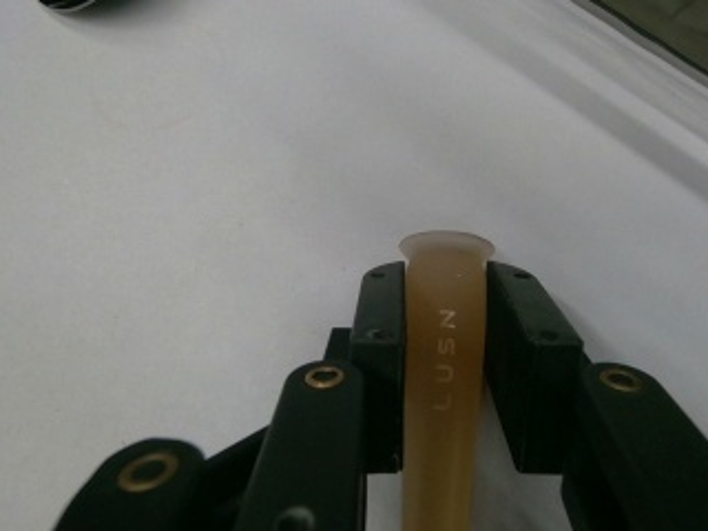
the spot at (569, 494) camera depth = 3 in.
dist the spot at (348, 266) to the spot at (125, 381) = 2 in.
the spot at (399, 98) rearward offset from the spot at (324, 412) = 3 in.
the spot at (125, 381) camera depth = 4 in.
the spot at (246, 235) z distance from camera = 5 in.
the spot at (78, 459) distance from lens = 4 in.
